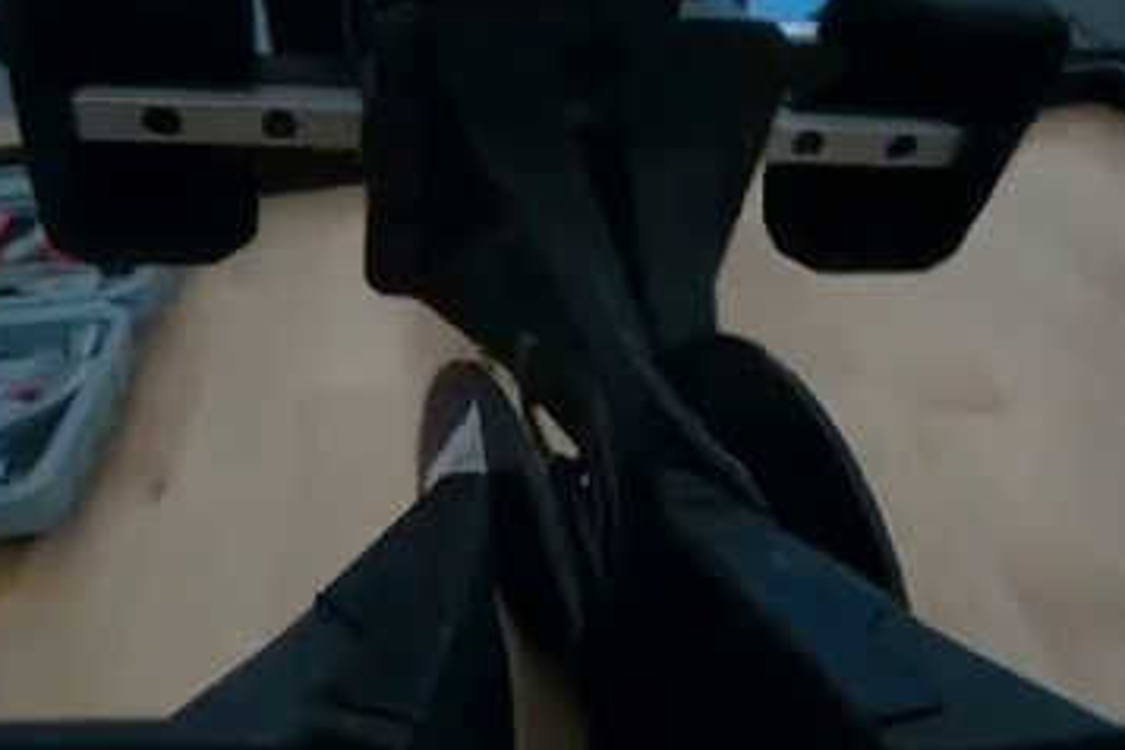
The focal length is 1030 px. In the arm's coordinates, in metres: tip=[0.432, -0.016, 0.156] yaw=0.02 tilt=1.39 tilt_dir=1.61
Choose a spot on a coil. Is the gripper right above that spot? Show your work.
Coil: at (559, 512)
Going straight down, the gripper lands at: (573, 516)
Gap right in the picture ≈ -0.002 m
Gap up in the picture ≈ 0.000 m
Picture right, in the arm's axes = (cos(yaw), sin(yaw)) = (cos(0.02), sin(0.02)) = (1.000, 0.020)
Picture up, in the arm's axes = (-sin(yaw), cos(yaw)) = (-0.020, 1.000)
Move = gap right × picture right + gap up × picture up = -0.002 × (1.000, 0.020) + 0.000 × (-0.020, 1.000) = (-0.002, 0.000) m
Goal = tip + move = (0.432, -0.016) + (-0.002, 0.000) = (0.430, -0.016) m
Distance to move = √((-0.002)² + 0.000²) = 0.002 m
Lined up (within 0.02 m)? 0.002 < 0.02, so yes
